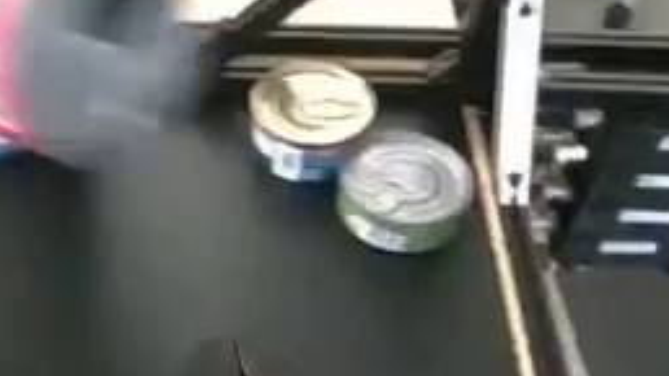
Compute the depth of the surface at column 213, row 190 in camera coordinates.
61 centimeters
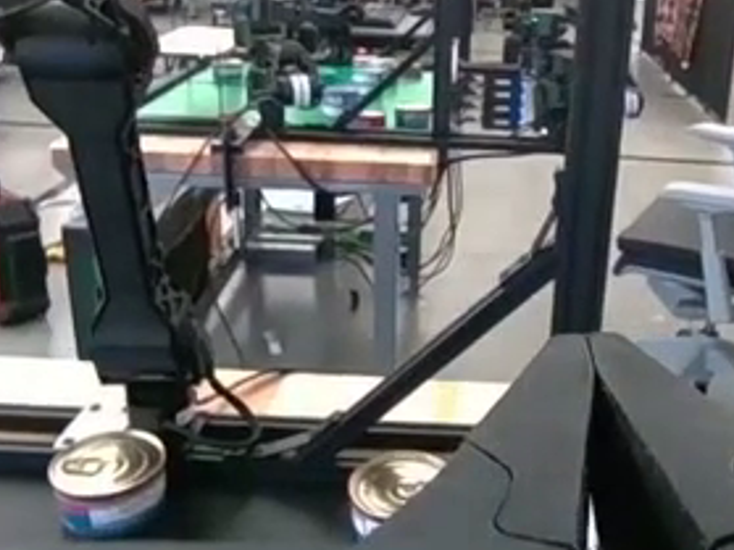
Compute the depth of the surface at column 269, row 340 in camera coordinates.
277 centimeters
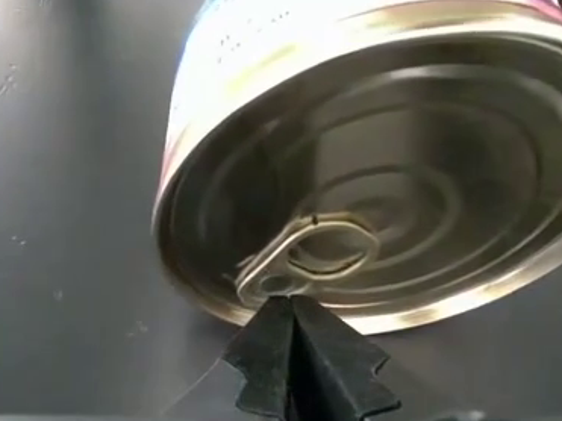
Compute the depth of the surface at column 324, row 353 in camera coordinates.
8 centimeters
